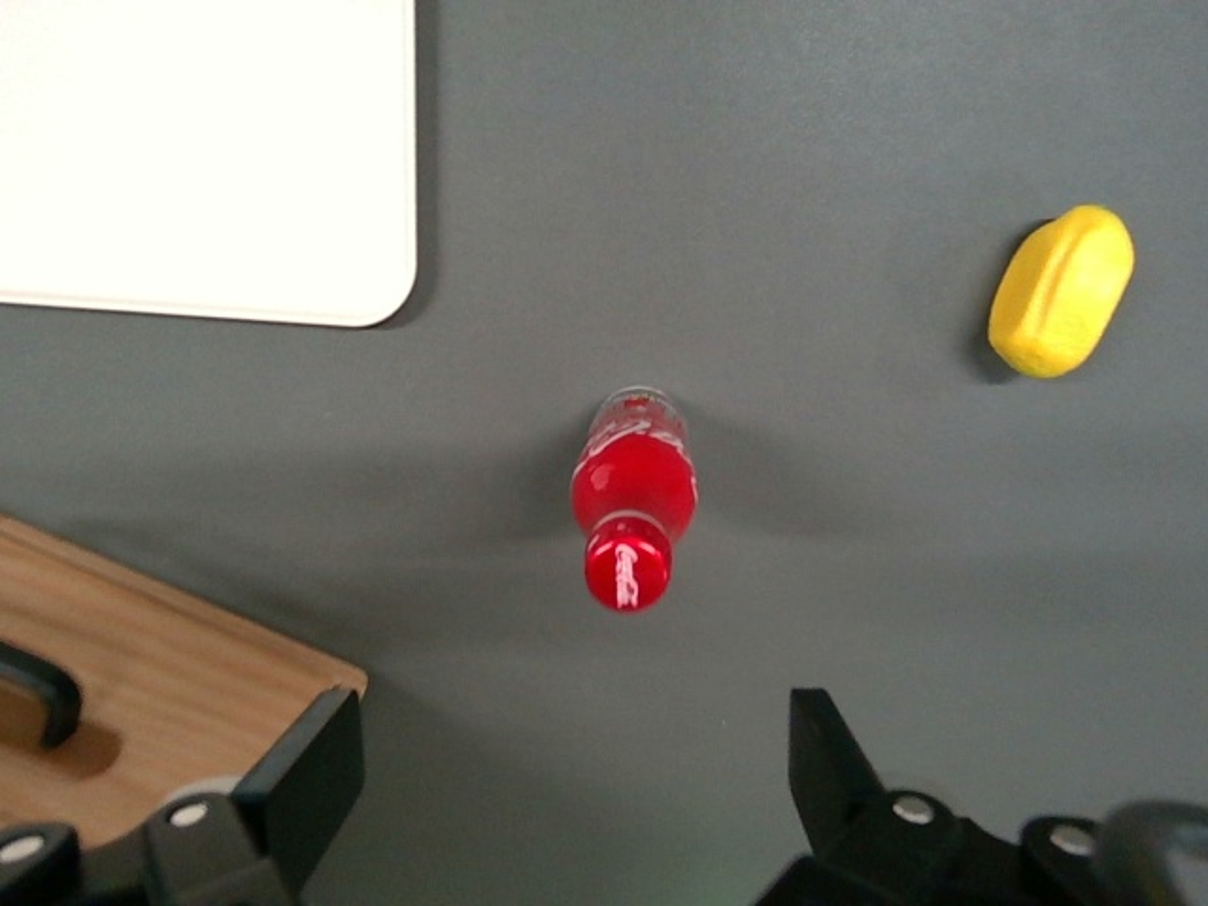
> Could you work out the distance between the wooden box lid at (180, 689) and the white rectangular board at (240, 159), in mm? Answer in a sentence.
The wooden box lid at (180, 689) and the white rectangular board at (240, 159) sit about 272 millimetres from each other.
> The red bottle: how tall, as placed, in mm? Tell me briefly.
The red bottle stands 183 millimetres high.
